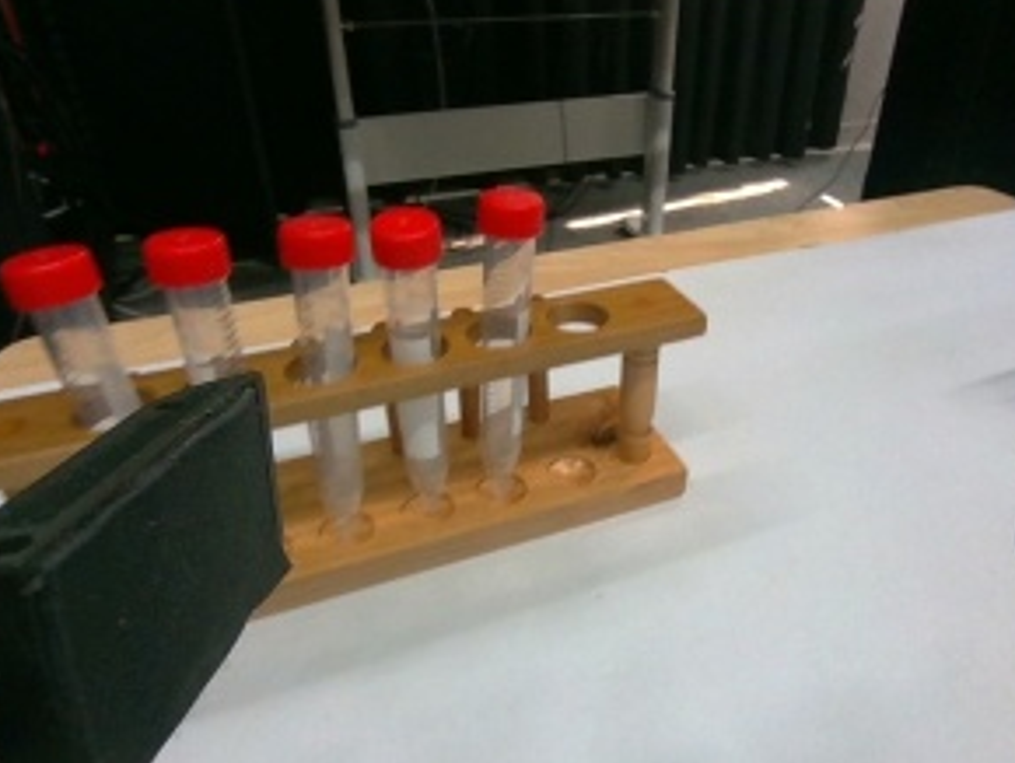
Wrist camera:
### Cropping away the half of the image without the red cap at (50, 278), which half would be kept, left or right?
left

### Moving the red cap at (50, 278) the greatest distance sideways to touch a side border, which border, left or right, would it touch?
right

